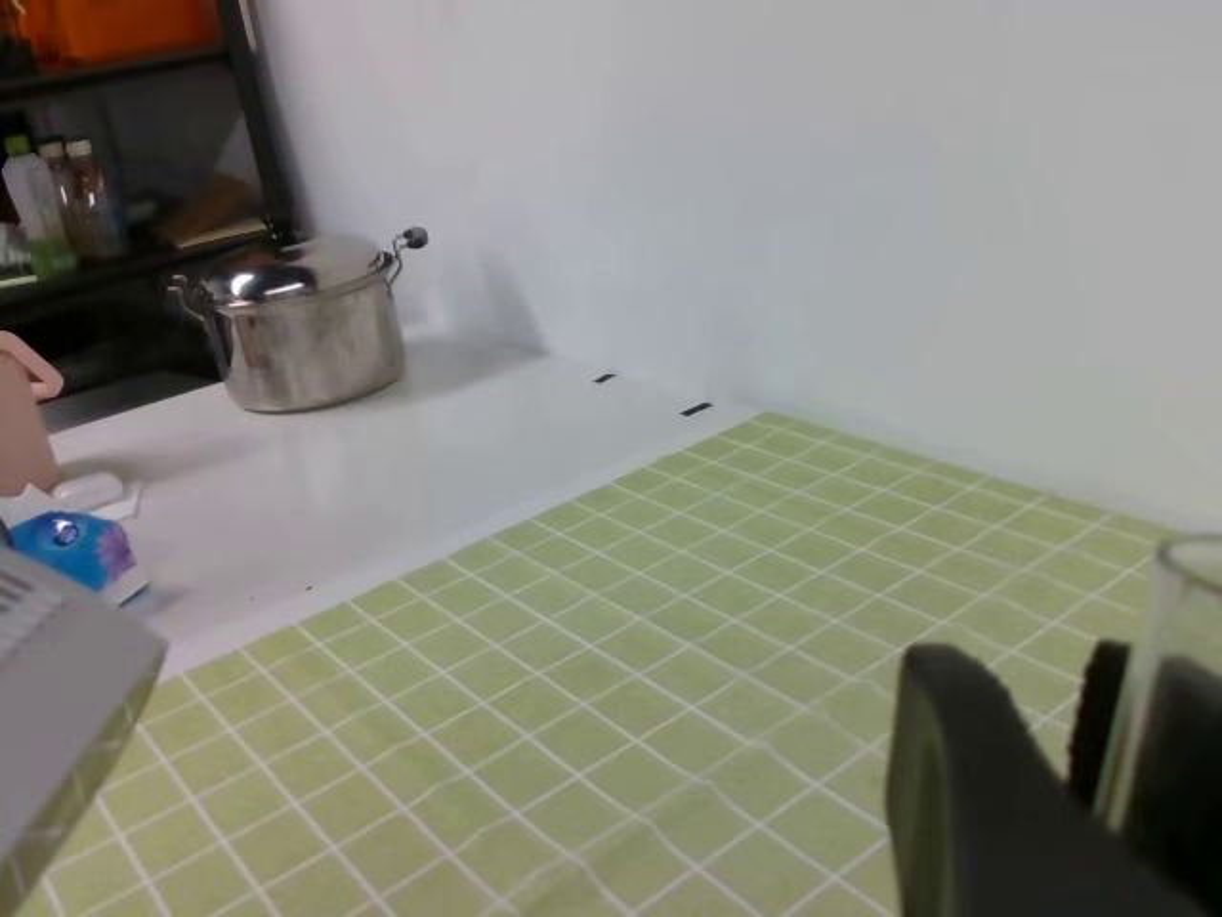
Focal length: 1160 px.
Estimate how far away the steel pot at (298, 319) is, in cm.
113.9
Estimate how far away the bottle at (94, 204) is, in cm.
150.5
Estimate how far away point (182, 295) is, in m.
1.172
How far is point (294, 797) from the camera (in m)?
0.599
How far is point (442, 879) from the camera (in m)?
0.534
